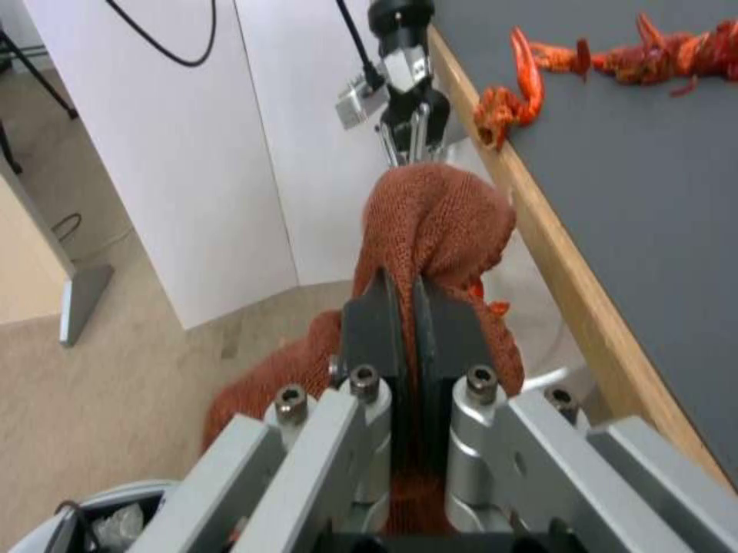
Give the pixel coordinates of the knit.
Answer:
[438,214]

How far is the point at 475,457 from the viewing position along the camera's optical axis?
8.4 centimetres

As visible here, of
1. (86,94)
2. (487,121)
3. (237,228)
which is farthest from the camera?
(237,228)

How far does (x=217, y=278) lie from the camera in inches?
46.77

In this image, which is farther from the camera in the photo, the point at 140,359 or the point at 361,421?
the point at 140,359

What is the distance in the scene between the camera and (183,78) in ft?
2.949

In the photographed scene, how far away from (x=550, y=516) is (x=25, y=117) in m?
3.440

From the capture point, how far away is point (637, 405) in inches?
6.12

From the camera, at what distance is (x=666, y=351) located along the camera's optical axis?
16.3 centimetres

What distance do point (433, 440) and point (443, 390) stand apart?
0.013m

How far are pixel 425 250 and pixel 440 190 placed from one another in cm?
2.0

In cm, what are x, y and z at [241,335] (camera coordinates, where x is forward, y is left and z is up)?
(121.4, 41.6, -14.1)

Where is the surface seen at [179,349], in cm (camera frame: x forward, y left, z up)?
(120.7, 61.4, -17.4)

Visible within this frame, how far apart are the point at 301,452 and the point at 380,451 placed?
0.077 ft

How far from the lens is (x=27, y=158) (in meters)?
2.116

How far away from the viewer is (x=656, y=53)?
29.4 centimetres

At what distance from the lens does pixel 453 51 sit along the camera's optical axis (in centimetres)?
38.4

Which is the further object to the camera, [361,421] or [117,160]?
[117,160]
